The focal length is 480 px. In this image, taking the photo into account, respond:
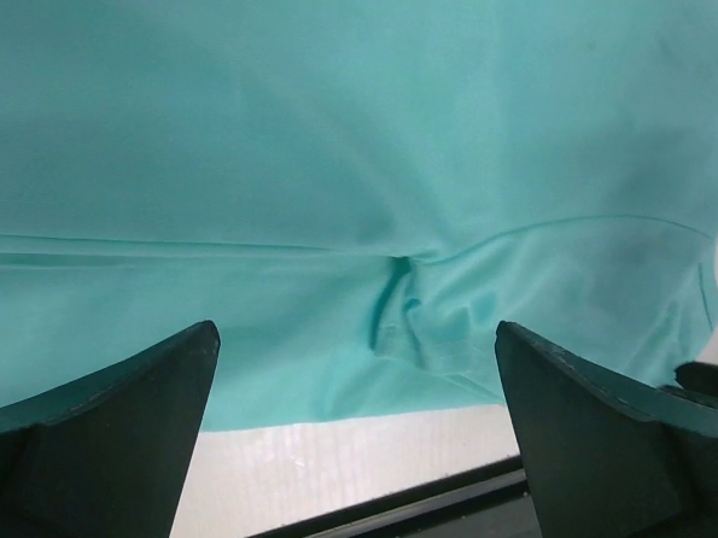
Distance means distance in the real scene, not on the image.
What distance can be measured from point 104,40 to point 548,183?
0.18m

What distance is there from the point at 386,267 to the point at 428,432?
4.47 inches

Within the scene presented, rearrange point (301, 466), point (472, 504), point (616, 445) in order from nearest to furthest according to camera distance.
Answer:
1. point (616, 445)
2. point (301, 466)
3. point (472, 504)

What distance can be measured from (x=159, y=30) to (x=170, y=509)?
0.14 metres

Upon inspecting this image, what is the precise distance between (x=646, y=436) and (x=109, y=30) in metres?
0.17

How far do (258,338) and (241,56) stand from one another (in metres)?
0.11

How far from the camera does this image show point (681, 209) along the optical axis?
24.7cm

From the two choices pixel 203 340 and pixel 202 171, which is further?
pixel 202 171

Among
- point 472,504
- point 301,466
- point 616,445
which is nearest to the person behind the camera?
point 616,445

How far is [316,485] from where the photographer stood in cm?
25.6

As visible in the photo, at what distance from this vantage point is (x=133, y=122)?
0.514 ft

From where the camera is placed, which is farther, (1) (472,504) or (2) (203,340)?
(1) (472,504)

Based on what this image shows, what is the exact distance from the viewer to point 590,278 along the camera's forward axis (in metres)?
0.25

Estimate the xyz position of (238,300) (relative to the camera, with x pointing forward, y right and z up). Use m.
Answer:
(0.194, -0.050, -0.013)

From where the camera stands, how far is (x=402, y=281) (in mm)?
218

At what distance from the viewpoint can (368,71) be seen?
0.570ft

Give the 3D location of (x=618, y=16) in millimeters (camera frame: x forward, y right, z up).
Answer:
(199, 109, 107)

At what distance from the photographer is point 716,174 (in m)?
0.25

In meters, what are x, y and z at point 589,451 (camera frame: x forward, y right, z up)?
(0.088, 0.044, -0.035)

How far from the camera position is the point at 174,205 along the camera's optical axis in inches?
6.69

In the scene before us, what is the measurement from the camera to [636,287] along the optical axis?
0.26m

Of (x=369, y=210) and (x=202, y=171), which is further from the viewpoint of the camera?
(x=369, y=210)

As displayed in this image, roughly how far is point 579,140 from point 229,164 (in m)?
0.15
